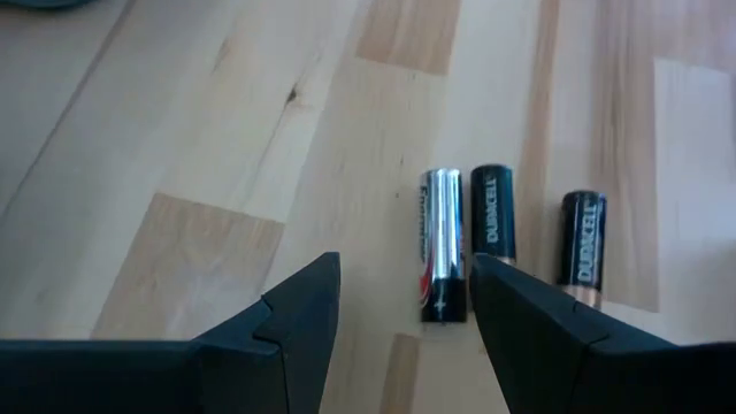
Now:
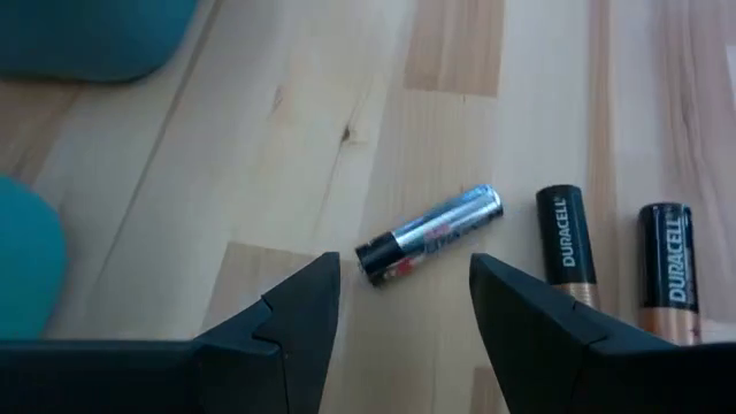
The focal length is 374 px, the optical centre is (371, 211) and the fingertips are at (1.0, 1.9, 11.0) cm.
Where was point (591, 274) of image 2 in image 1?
[512, 250]
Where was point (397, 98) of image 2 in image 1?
[348, 66]
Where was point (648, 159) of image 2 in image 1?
[577, 148]
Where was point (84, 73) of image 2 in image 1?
out of view
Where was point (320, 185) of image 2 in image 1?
[260, 144]
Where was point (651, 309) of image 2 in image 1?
[563, 287]
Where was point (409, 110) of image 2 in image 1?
[360, 80]
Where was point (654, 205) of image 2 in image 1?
[577, 192]
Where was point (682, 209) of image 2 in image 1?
[599, 198]
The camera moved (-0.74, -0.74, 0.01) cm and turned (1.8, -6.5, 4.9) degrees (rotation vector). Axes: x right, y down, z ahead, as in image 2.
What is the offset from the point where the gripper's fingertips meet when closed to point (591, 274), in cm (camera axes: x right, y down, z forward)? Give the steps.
Match in image 1: (512, 250)
Lens distortion: small
With the camera's turn undone = (512, 250) rotated by (-1.8, 6.5, -4.9) degrees = (567, 250)
Shift in x = 567 - 591 = -24 px
Pixels from centre = 567 - 371 = 196 px
Depth = (focal length * move right - pixels from centre * move ahead) / shift = (374 * (-0.74) - 196 * 0.01) / (-24) = (-276.76 - 1.96) / (-24) = -278.72 / (-24) = 11.6 cm
Right of the camera = (x - centre x) * depth / focal length = (591 - 371) * 11.6 / 374 = 6.8 cm
Down from the camera = (y - centre y) * depth / focal length = (274 - 211) * 11.6 / 374 = 2.0 cm
From the fingertips = (right, down, depth) - fingertips = (6.8, 2.0, 11.6) - (1.0, 1.9, 11.0) = (5.8, 0.1, 0.6) cm
Is that point where the fingertips would close? no
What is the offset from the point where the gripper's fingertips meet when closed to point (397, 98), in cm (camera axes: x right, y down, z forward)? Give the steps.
Match in image 1: (348, 66)
Lens distortion: small
With the camera's turn undone = (348, 66) rotated by (-1.8, 6.5, -4.9) degrees = (379, 80)
Shift in x = 379 - 397 = -18 px
Pixels from centre = 379 - 371 = 8 px
Depth = (focal length * move right - pixels from centre * move ahead) / shift = (374 * (-0.74) - 8 * 0.01) / (-18) = (-276.76 - 0.08) / (-18) = -276.84 / (-18) = 15.4 cm
Right of the camera = (x - centre x) * depth / focal length = (397 - 371) * 15.4 / 374 = 1.1 cm
Down from the camera = (y - centre y) * depth / focal length = (98 - 211) * 15.4 / 374 = -4.7 cm
From the fingertips = (right, down, depth) - fingertips = (1.1, -4.7, 15.4) - (1.0, 1.9, 11.0) = (0.1, -6.6, 4.4) cm
Is that point where the fingertips would close? no
